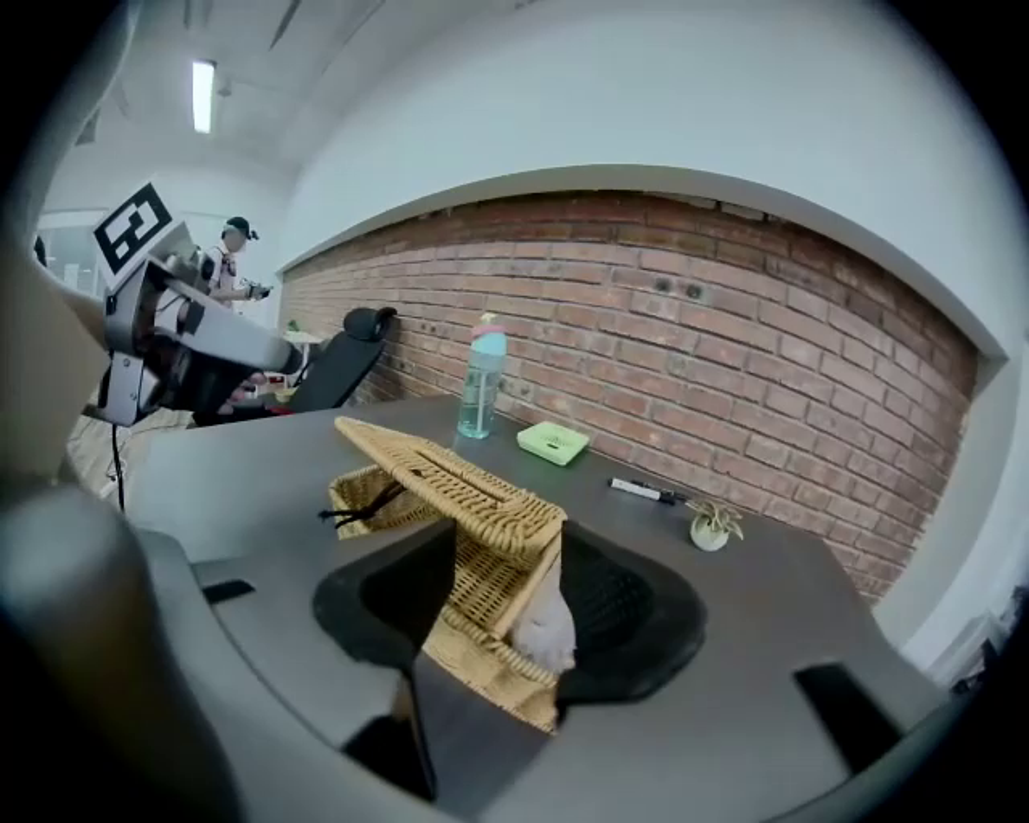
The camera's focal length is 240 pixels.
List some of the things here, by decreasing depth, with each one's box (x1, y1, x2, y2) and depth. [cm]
black office chair: [193, 307, 397, 426], 86.5 cm
green plastic box: [516, 423, 588, 466], 53.2 cm
blue water bottle: [457, 313, 506, 439], 51.1 cm
small potted plant: [687, 500, 743, 551], 27.7 cm

